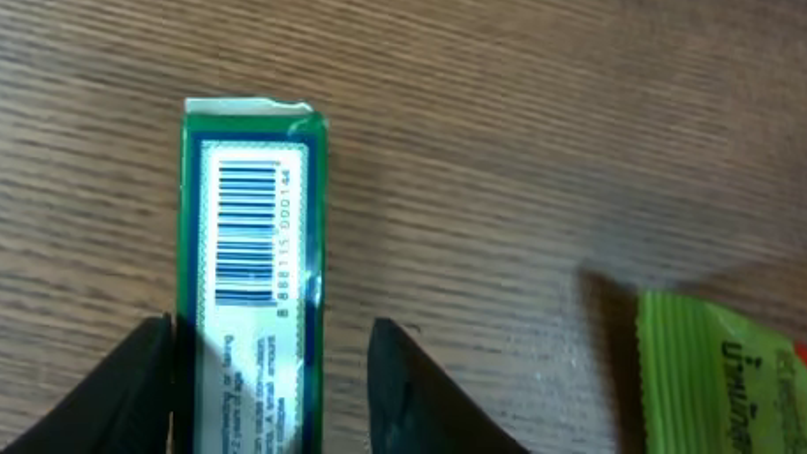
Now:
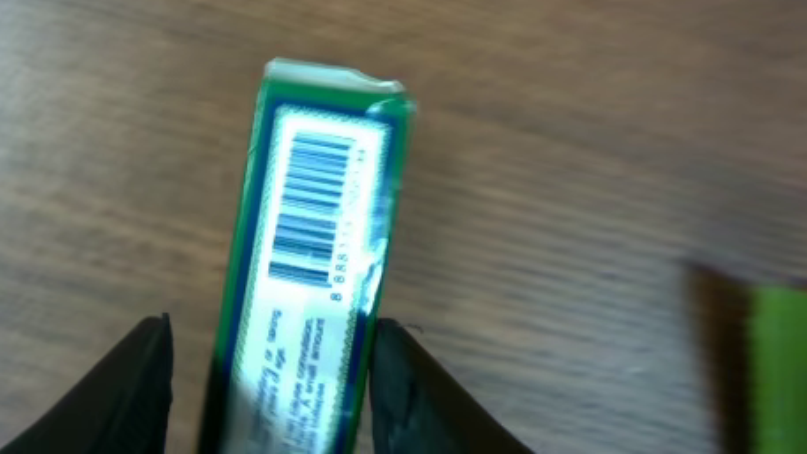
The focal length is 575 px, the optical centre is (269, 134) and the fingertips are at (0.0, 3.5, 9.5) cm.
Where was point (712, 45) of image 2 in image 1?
[592, 68]
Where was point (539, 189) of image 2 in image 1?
[444, 210]
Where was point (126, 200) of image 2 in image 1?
[44, 239]
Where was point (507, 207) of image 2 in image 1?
[417, 228]
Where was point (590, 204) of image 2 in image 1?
[491, 221]
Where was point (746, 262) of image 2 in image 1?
[630, 267]
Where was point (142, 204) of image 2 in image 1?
[60, 241]
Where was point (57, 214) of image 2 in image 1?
out of view
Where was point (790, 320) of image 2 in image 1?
[666, 321]
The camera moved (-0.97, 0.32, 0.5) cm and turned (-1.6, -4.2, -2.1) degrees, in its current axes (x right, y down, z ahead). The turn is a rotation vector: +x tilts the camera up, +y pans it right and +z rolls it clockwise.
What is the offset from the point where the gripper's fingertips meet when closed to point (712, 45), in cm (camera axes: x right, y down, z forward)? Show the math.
Match in image 1: (592, 68)
Lens distortion: small
Without the rotation = (592, 68) rotated by (1.6, 4.2, 2.1) degrees = (654, 62)
Parallax in x = 654 - 712 = -58 px
Pixels from centre = 654 - 269 = 385 px
Depth = (focal length · move right - pixels from centre · move ahead) / parallax = (575 · (-0.97) - 385 · 0.5) / (-58) = (-557.75 - 192.5) / (-58) = -750.25 / (-58) = 12.9 cm
Right of the camera ≈ 10.1 cm
Down from the camera ≈ -2.0 cm
Offset = (right, down, depth) - fingertips = (10.1, -2.0, 12.9) - (0.0, 3.5, 9.5) = (10.1, -5.5, 3.4) cm
Would the fingertips close on that exact spot? no
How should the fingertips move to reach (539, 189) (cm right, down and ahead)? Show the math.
Match in image 1: (444, 210)
Lens distortion: small
Without the rotation = (444, 210) rotated by (1.6, 4.2, 2.1) degrees = (488, 203)
Parallax in x = 488 - 539 = -51 px
Pixels from centre = 488 - 269 = 219 px
Depth = (focal length · move right - pixels from centre · move ahead) / parallax = (575 · (-0.97) - 219 · 0.5) / (-51) = (-557.75 - 109.5) / (-51) = -667.25 / (-51) = 13.1 cm
Right of the camera = (x - centre x) · depth / focal length = (539 - 269) · 13.1 / 575 = 6.2 cm
Down from the camera = (y - centre y) · depth / focal length = (189 - 134) · 13.1 / 575 = 1.3 cm
Offset = (right, down, depth) - fingertips = (6.2, 1.3, 13.1) - (0.0, 3.5, 9.5) = (6.2, -2.2, 3.6) cm
Would the fingertips close on that exact spot? no
